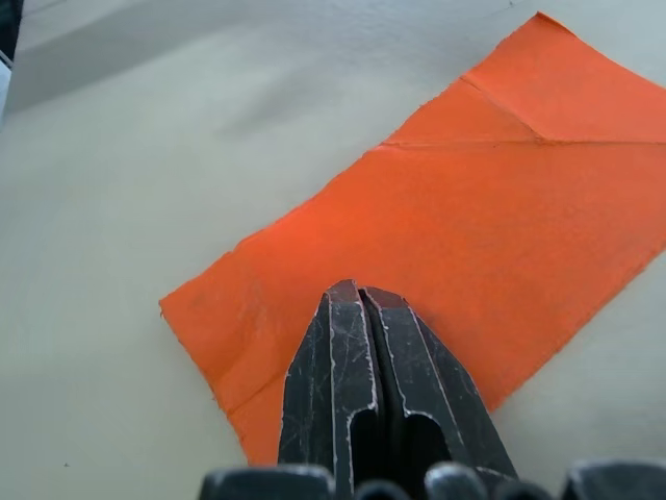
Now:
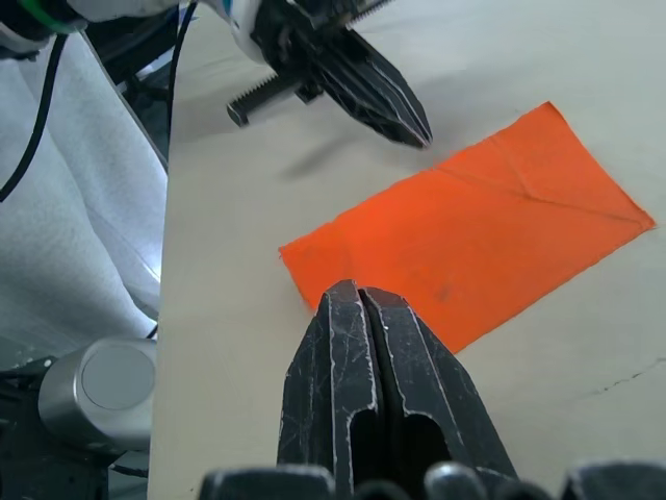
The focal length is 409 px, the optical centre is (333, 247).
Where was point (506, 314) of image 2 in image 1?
hidden
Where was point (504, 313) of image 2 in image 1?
hidden
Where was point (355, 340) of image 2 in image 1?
on the gripper
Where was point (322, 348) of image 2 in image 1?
on the gripper
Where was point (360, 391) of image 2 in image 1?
on the gripper
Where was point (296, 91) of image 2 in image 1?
moved
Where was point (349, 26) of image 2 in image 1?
out of view
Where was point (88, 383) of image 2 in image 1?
out of view
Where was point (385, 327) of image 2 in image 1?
on the gripper
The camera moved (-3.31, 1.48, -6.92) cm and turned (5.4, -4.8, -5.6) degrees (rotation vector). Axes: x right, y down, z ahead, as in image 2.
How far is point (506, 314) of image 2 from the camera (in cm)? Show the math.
Match in image 1: hidden, so can't triangulate
Estimated depth ≈ 14.9 cm
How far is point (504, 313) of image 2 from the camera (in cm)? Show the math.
Match in image 1: hidden, so can't triangulate
Estimated depth ≈ 14.9 cm
